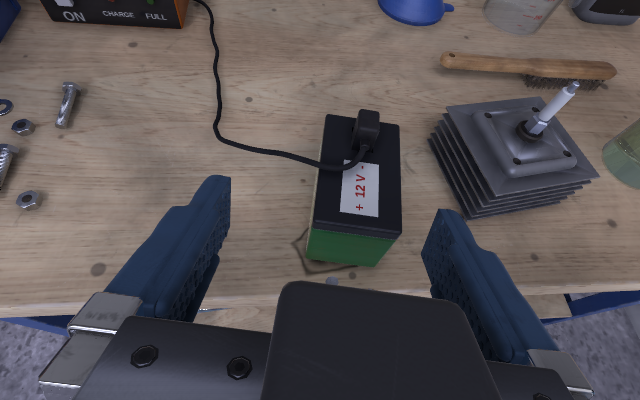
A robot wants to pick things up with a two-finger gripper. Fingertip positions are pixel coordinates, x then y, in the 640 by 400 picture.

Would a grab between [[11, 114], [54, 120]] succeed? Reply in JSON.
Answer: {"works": false, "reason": "misses"}

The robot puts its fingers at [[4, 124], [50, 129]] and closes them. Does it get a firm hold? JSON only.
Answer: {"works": true}

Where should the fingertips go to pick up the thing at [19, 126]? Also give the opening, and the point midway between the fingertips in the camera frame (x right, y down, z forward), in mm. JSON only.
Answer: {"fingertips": [[6, 131], [45, 127]], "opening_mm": 36, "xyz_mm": [-317, -76, 358]}

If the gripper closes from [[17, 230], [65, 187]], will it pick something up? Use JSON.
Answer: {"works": false, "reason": "slips"}

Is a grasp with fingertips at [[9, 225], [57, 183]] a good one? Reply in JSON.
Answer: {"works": true}

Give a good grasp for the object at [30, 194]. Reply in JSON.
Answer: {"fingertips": [[11, 217], [50, 188]]}

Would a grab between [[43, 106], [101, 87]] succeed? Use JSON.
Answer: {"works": true}

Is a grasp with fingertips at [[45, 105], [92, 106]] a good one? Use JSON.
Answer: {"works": true}

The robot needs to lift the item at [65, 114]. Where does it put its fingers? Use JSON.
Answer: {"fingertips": [[53, 106], [83, 109]]}

